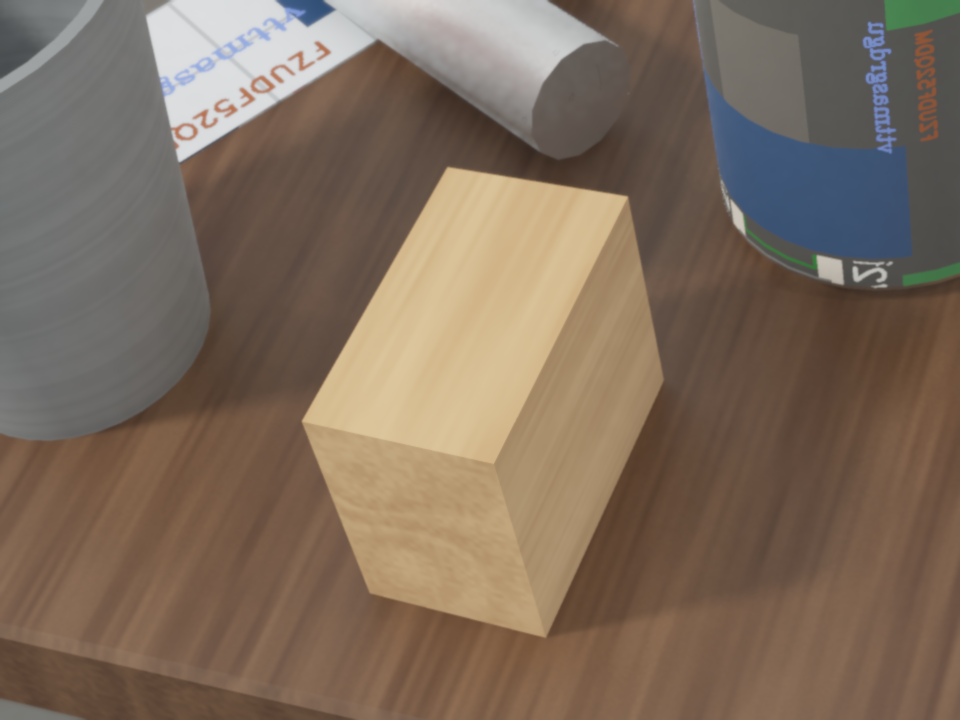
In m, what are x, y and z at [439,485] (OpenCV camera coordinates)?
(-0.007, 0.020, 0.351)

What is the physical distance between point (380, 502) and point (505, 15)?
127mm

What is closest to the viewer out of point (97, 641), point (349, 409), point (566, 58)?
point (349, 409)

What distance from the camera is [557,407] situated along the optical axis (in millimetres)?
360

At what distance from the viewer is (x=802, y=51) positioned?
36.8cm

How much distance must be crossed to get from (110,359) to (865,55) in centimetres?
15.3

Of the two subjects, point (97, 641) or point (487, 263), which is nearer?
point (487, 263)

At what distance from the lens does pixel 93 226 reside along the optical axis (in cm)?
38.7

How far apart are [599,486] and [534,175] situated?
0.295ft

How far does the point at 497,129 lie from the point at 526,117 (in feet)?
0.085

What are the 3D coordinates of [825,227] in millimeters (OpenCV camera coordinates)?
(64, -24, 399)

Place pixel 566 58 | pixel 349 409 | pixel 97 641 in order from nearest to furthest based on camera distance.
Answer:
pixel 349 409 → pixel 97 641 → pixel 566 58

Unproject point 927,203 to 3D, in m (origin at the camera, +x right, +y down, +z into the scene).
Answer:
(0.081, -0.028, 0.390)

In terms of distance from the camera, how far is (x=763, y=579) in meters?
0.375

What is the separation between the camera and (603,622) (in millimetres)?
375

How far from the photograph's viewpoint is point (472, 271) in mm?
368

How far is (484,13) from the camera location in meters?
0.447

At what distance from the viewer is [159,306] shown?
41.5 centimetres

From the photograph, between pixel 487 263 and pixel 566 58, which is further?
pixel 566 58

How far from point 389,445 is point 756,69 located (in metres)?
0.095

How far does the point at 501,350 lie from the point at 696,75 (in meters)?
0.130

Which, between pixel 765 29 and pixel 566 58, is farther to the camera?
pixel 566 58

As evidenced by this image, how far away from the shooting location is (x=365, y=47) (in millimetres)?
489
